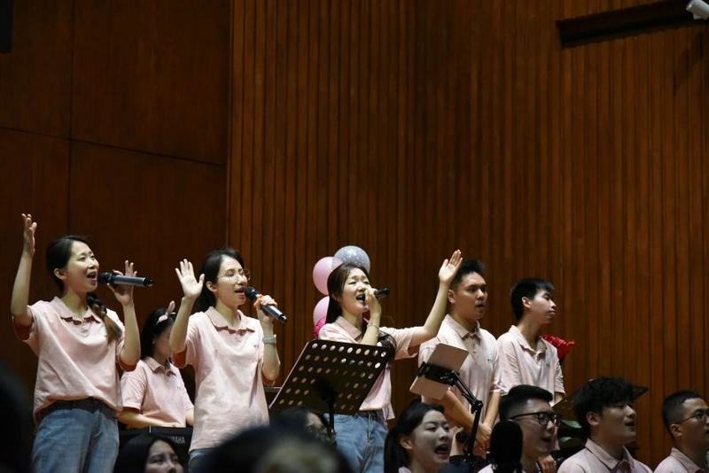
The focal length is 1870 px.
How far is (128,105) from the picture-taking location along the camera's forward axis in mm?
11047

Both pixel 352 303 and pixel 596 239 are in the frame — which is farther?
pixel 596 239

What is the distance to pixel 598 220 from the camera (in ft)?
42.9

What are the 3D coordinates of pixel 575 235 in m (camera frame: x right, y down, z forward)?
(1.56, -0.01, 13.22)

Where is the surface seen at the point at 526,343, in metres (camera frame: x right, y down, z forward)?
(0.92, 0.57, 9.98)

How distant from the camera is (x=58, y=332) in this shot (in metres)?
7.80

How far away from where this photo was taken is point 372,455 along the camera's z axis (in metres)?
8.14

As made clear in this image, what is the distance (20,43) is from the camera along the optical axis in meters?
10.2

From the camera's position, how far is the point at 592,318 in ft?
42.5

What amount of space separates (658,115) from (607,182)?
0.61 metres

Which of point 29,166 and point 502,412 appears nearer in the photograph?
point 502,412

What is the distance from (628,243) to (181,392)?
164 inches

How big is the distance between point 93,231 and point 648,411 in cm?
409

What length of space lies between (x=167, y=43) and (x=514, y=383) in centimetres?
338

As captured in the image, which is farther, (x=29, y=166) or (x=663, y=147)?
(x=663, y=147)

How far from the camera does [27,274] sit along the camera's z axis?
7.80 metres

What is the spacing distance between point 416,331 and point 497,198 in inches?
205

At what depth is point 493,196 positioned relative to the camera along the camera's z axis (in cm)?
1393

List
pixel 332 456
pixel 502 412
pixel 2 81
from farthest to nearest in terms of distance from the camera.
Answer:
pixel 2 81 > pixel 502 412 > pixel 332 456

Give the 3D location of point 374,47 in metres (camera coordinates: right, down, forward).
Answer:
(0.15, -1.41, 13.89)

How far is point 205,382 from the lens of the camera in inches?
312

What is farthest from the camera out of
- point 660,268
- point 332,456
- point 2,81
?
point 660,268

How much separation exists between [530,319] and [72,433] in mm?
3381
